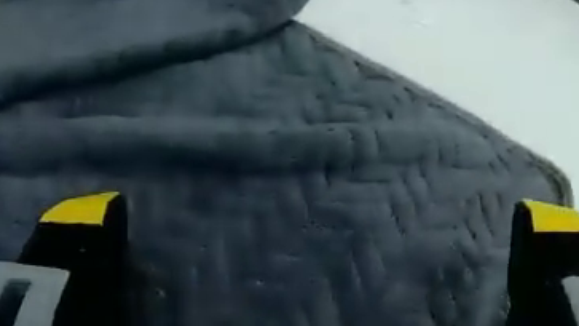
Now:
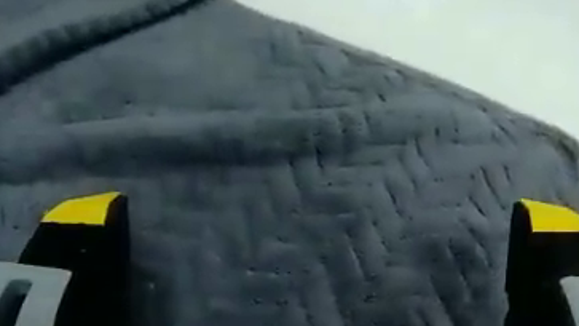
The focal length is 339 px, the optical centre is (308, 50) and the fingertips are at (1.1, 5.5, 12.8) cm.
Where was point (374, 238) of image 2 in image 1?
[374, 255]
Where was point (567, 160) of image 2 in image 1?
[555, 194]
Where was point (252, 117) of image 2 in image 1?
[265, 128]
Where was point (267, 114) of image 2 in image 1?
[278, 125]
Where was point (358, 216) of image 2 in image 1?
[361, 233]
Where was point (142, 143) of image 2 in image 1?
[150, 143]
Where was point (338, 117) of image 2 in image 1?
[350, 135]
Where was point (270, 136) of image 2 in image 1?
[281, 149]
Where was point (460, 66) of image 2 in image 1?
[463, 88]
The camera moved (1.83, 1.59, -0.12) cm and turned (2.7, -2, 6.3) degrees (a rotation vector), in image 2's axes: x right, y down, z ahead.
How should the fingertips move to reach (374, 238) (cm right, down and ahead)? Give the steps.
In image 1: (374, 255)
Lens distortion: too large to triangulate
Depth ≈ 13.5 cm
Right of the camera ≈ 3.0 cm
Down from the camera ≈ 8.5 cm
From the fingertips = (right, down, depth) − fingertips = (3.0, 8.5, 13.5) − (1.1, 5.5, 12.8) = (1.9, 3.0, 0.7) cm
Between the fingers? no
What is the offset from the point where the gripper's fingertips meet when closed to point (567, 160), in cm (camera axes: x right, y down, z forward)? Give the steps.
In image 1: (555, 194)
Lens distortion: too large to triangulate
Depth ≈ 16.9 cm
Right of the camera ≈ 17.3 cm
Down from the camera ≈ 7.4 cm
From the fingertips = (right, down, depth) − fingertips = (17.3, 7.4, 16.9) − (1.1, 5.5, 12.8) = (16.2, 1.9, 4.1) cm
Between the fingers? no
